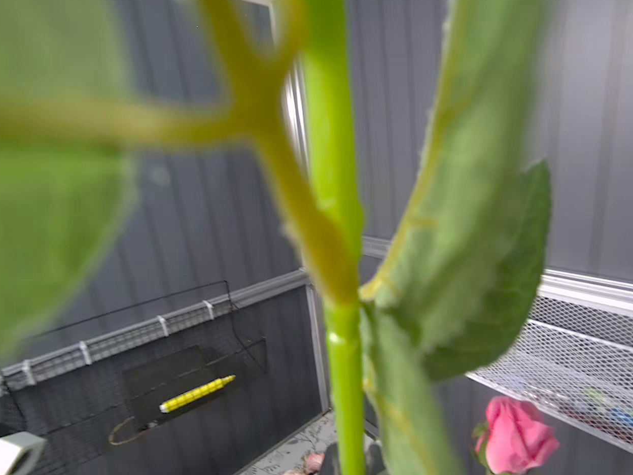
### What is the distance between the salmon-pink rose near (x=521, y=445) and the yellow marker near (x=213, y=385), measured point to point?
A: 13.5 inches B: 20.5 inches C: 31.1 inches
B: 20.5 inches

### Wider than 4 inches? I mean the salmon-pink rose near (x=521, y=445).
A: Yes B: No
B: No

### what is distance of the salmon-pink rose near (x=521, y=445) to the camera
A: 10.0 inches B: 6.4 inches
A: 10.0 inches

